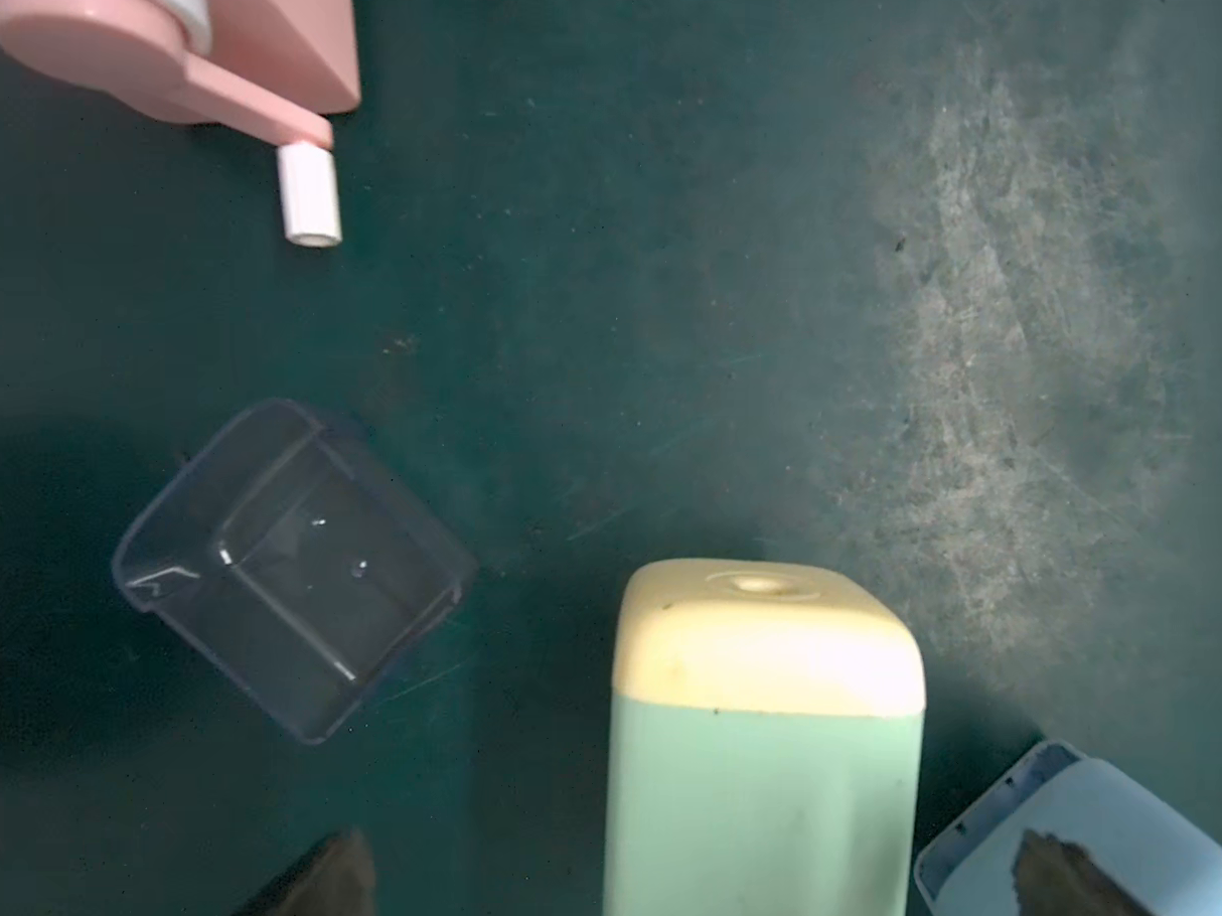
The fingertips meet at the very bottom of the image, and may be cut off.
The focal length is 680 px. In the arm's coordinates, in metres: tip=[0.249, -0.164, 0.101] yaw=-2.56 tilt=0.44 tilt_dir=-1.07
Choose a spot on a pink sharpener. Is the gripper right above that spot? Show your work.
Pink sharpener: at (179, 7)
Spot straight below the gripper: (701, 830)
Offset right in the picture ≈ -0.091 m
Offset up in the picture ≈ 0.129 m
Picture right, in the arm's axes = (cos(yaw), sin(yaw)) = (cos(-2.56), sin(-2.56)) = (-0.836, -0.549)
Picture up, in the arm's axes = (-sin(yaw), cos(yaw)) = (0.549, -0.836)
Move = offset right * picture right + offset up * picture up = -0.091 * (-0.836, -0.549) + 0.129 * (0.549, -0.836) = (0.147, -0.058) m
New position = tip + move = (0.249, -0.164) + (0.147, -0.058) = (0.396, -0.222) m
Length of the move = sqrt(0.147^2 + (-0.058)^2) = 0.158 m
Lined up (within 0.02 m)? 0.158 >= 0.02, so no
